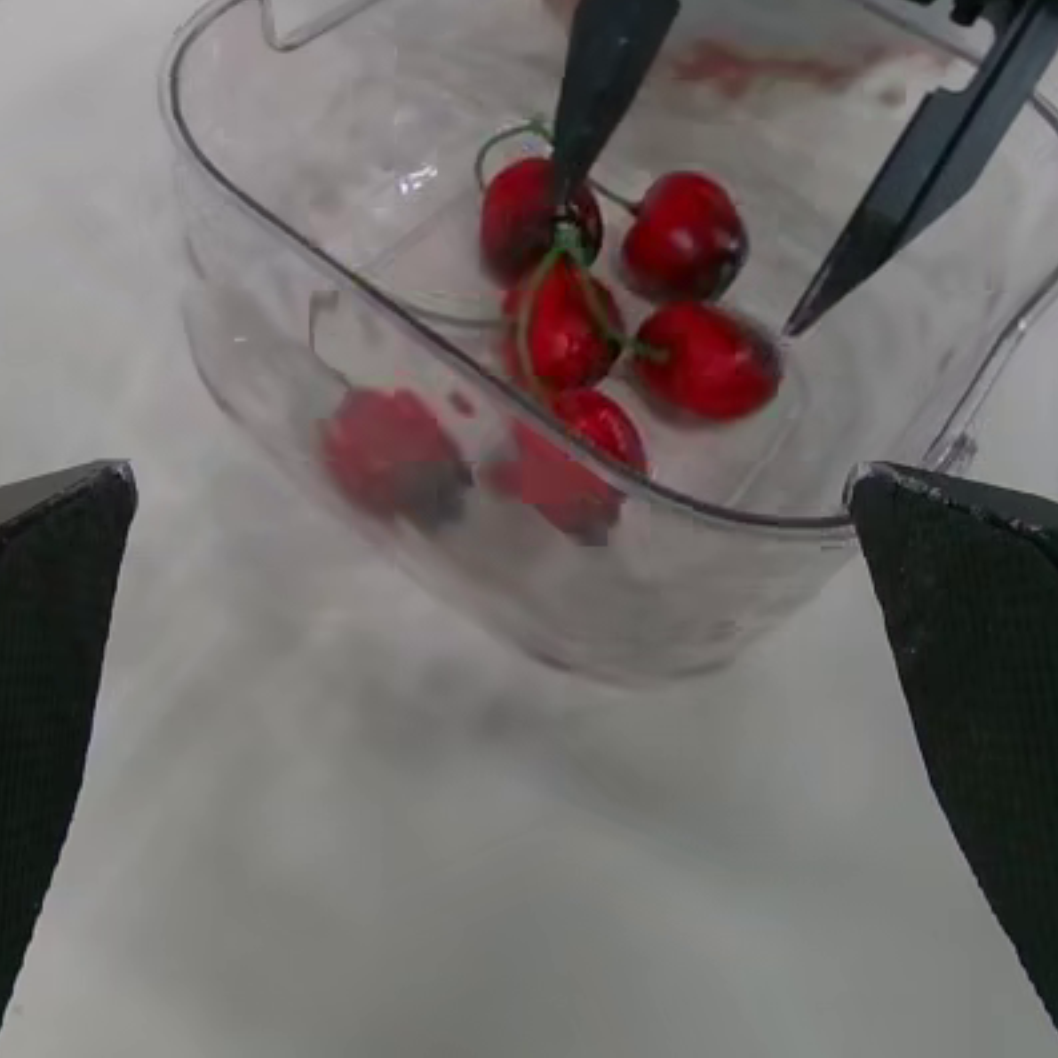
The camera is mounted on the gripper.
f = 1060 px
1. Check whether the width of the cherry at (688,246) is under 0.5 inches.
no
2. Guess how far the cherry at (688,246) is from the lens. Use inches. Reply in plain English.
The cherry at (688,246) lies at roughly 10.0 inches from the camera.
